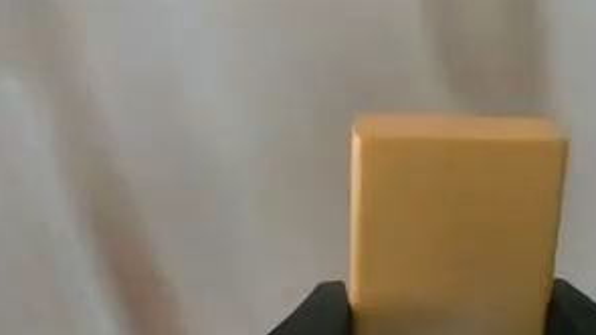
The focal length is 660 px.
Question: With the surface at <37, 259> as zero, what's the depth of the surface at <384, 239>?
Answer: -79 mm

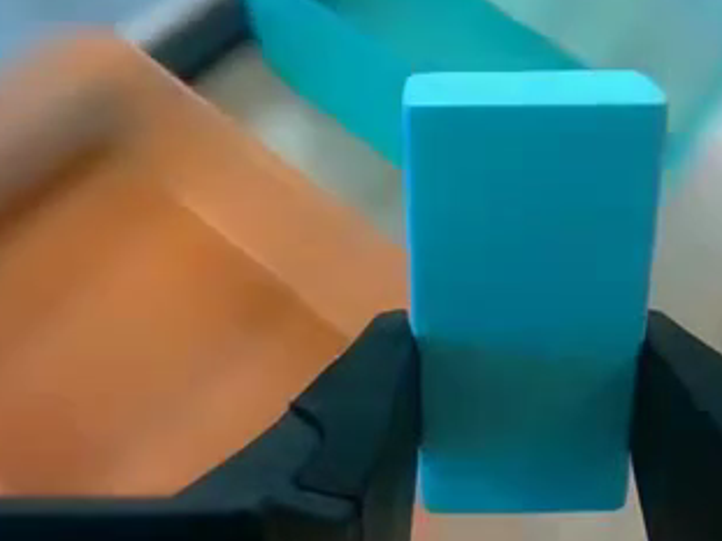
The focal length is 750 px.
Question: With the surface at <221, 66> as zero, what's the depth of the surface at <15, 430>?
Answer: -71 mm

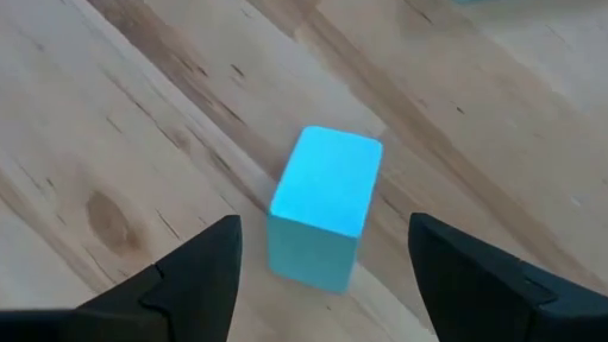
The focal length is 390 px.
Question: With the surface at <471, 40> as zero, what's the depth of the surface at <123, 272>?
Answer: 33 mm

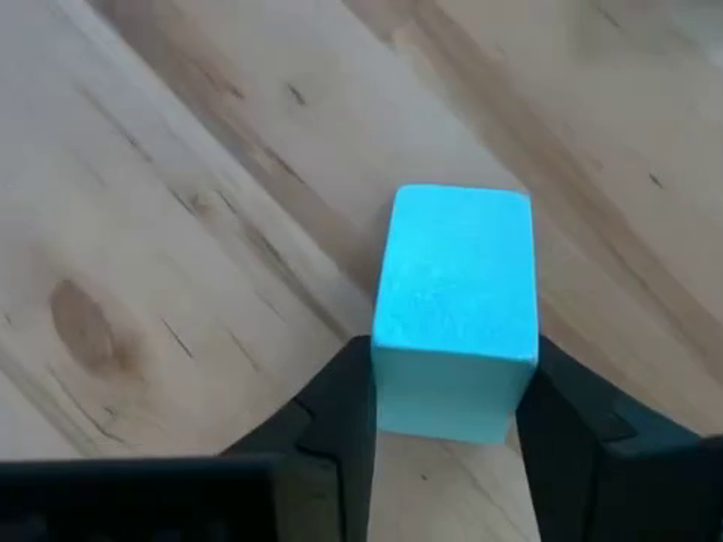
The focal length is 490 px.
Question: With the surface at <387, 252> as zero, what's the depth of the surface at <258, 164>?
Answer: 22 mm

